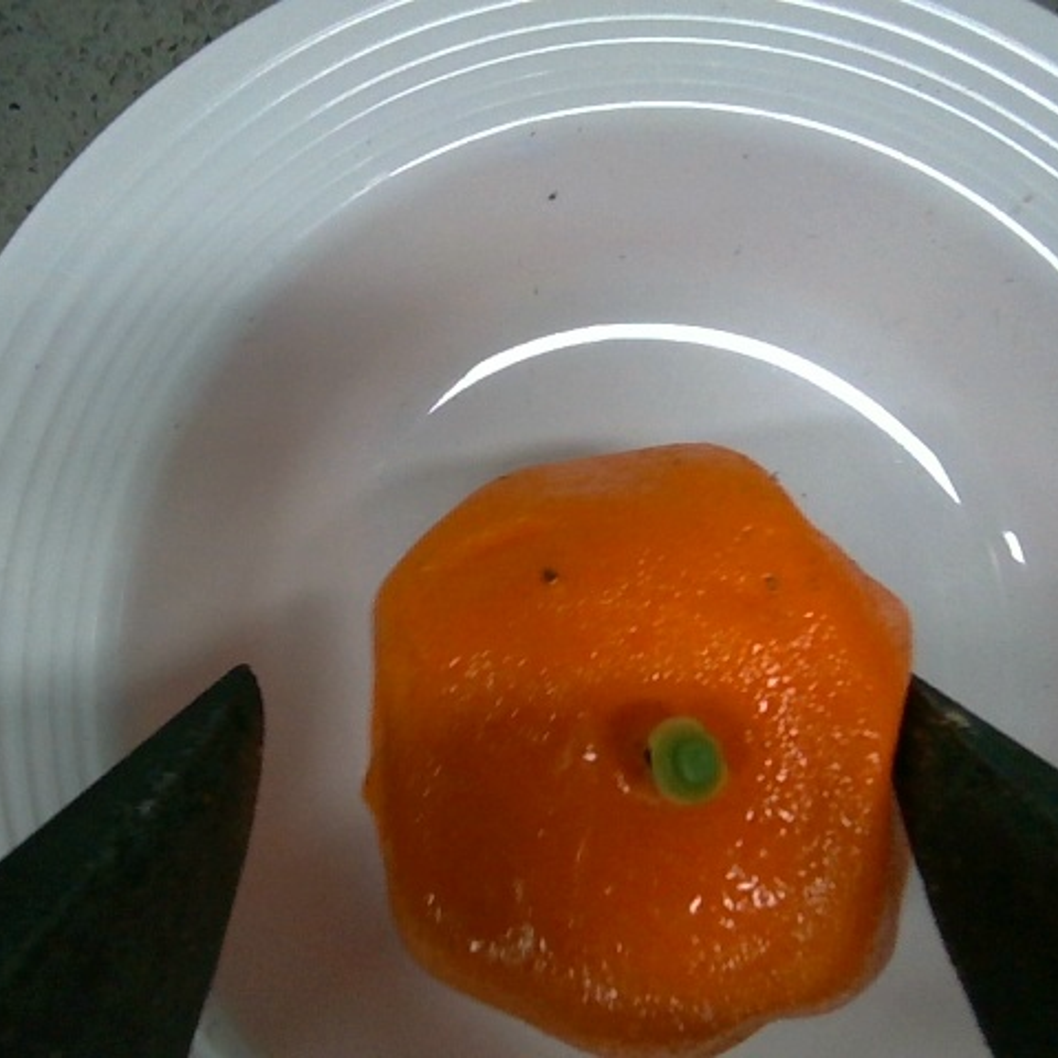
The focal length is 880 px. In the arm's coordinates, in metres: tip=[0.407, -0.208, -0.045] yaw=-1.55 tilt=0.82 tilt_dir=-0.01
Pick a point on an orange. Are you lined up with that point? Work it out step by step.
Orange: pixel (640, 752)
Going straight down, the gripper lands at: (572, 702)
Offset right in the image ≈ 0.005 m
Offset up in the image ≈ -0.006 m
Image right, in the arm's axes = (cos(yaw), sin(yaw)) = (cos(-1.55), sin(-1.55)) = (0.021, -1.000)
Image up, in the arm's axes = (-sin(yaw), cos(yaw)) = (1.000, 0.021)
Move = offset right * image right + offset up * image up = 0.005 * (0.021, -1.000) + (-0.006) * (1.000, 0.021) = (-0.006, -0.005) m
Goal = tip + move = (0.407, -0.208) + (-0.006, -0.005) = (0.401, -0.213) m
Length of the move = sqrt((-0.006)^2 + (-0.005)^2) = 0.008 m
Lined up (within 0.02 m)? 0.008 < 0.02, so yes
